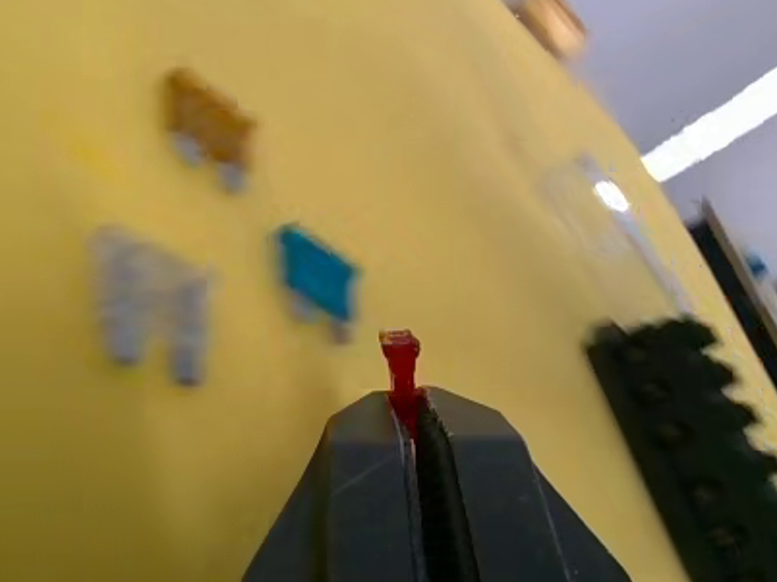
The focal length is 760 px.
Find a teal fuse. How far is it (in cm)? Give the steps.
Pixel: (316, 277)
Endpoints: (280, 251), (354, 310)
Apparent size = sqrt((354 - 280)^2 + (310 - 251)^2) = 95 px
Physical size: about 2.1 cm
Distance = focal length * physical size / apparent size = 760 * 2.1 / 95 = 16.8 cm
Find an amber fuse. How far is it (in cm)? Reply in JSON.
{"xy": [209, 120], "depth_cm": 15.8}
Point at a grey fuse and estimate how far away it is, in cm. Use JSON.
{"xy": [151, 298], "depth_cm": 11.9}
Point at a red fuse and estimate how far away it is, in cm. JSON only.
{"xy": [399, 360], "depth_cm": 10.4}
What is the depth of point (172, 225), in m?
0.133
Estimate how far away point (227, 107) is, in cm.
16.4
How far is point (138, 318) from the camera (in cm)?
11.5
